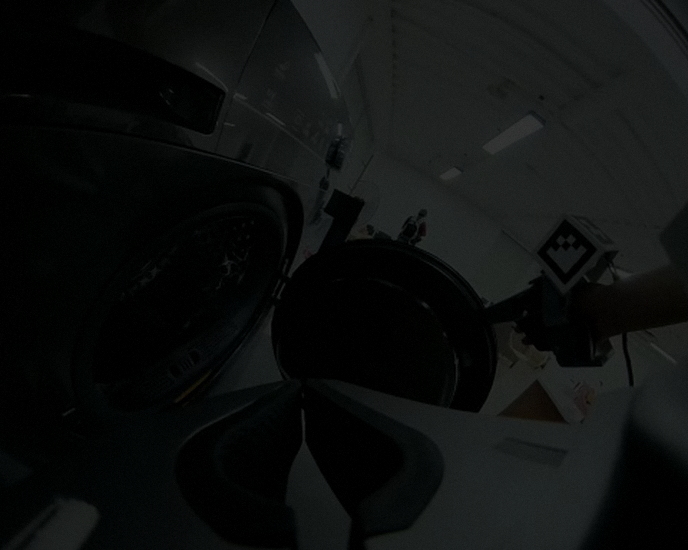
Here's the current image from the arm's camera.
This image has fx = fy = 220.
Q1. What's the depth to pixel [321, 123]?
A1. In camera coordinates, pixel [321, 123] has a depth of 0.235 m.

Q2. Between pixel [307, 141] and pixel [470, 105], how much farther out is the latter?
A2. Along the viewing axis, pixel [470, 105] lies beyond pixel [307, 141] by 2.008 m.

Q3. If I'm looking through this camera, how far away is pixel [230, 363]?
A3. The camera depth at pixel [230, 363] is 0.449 m.

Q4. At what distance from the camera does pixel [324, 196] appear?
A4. The camera is separated from pixel [324, 196] by 0.419 m.

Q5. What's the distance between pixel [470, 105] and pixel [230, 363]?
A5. The estimated distance from pixel [230, 363] to pixel [470, 105] is 3.545 m.

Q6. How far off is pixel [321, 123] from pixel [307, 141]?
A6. Pixel [307, 141] and pixel [321, 123] are 0.036 m apart.

